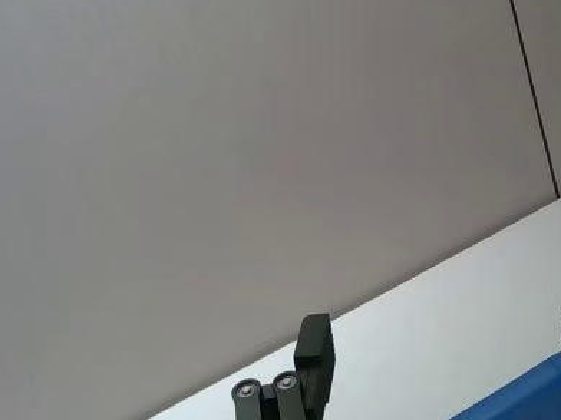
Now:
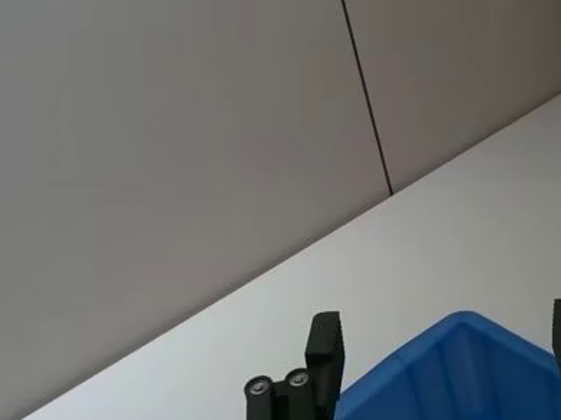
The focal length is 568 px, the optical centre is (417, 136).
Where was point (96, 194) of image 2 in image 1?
[293, 186]
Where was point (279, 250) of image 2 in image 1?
[446, 244]
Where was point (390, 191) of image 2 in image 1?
[557, 193]
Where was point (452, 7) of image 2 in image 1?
out of view
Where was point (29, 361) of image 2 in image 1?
[241, 323]
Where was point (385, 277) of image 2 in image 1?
[547, 279]
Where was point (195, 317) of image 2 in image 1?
[371, 300]
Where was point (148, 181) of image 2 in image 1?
[334, 176]
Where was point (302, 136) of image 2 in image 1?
[470, 138]
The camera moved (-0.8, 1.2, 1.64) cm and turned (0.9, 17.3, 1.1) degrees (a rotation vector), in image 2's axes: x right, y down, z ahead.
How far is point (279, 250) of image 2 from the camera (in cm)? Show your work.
In image 1: (446, 244)
Lens distortion: small
With the camera's turn undone = (446, 244) rotated by (-0.9, -17.3, -1.1) degrees = (273, 258)
Shift in y = 258 − 250 = 8 px, too small to triangulate
Depth by eye ≈ 56.5 cm
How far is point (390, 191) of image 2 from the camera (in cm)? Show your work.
In image 1: (557, 193)
Lens distortion: small
With the camera's turn undone = (557, 193) rotated by (-0.9, -17.3, -1.1) degrees = (384, 199)
Shift in y = 199 − 191 = 8 px, too small to triangulate
Depth by eye ≈ 66.0 cm
